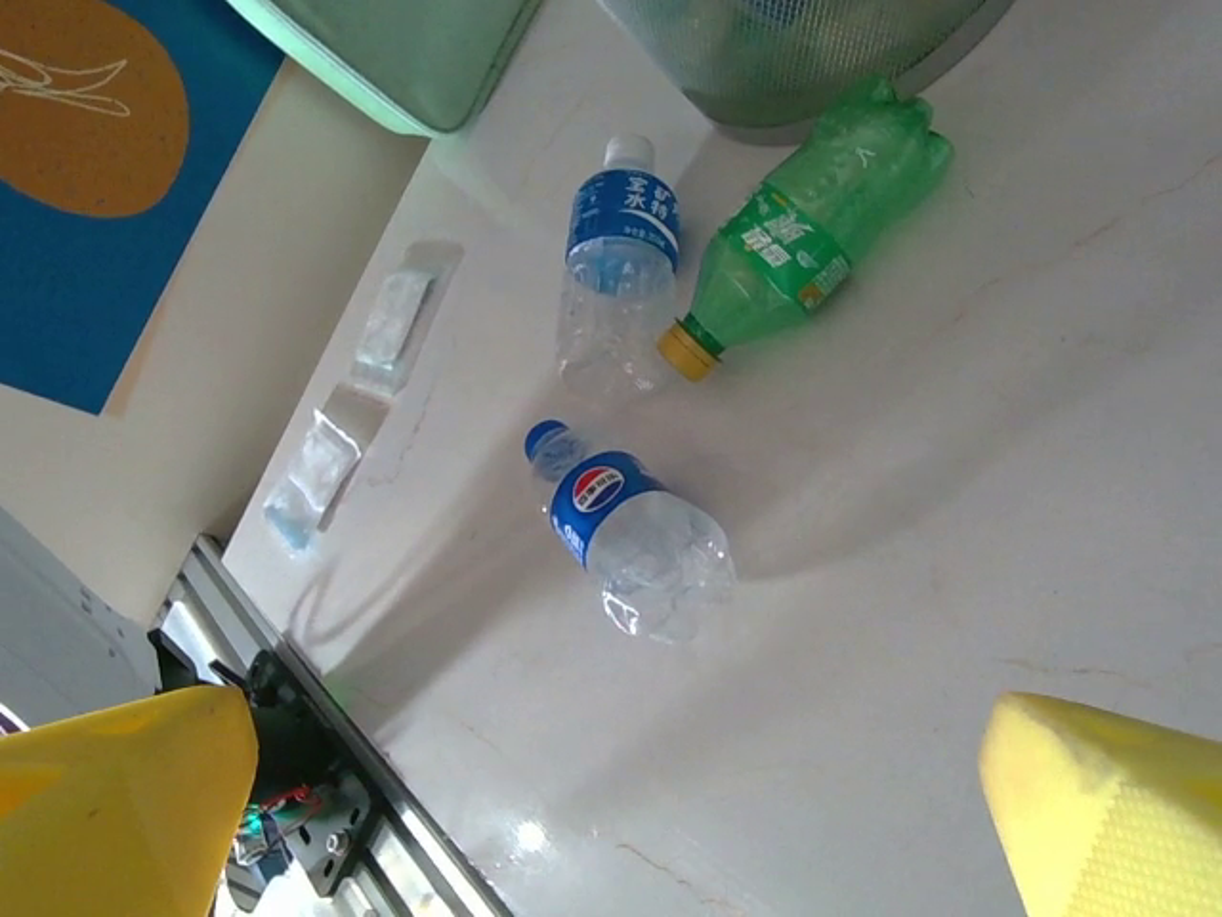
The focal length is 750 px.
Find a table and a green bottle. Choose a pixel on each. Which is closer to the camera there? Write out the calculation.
Table: pixel (993, 478), depth ≈ 29.9 cm
Green bottle: pixel (812, 220), depth ≈ 33.4 cm
Compare the depths: 29.9 < 33.4
Closer: table
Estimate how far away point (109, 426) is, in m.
0.656
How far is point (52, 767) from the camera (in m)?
0.071
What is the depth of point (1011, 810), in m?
0.088
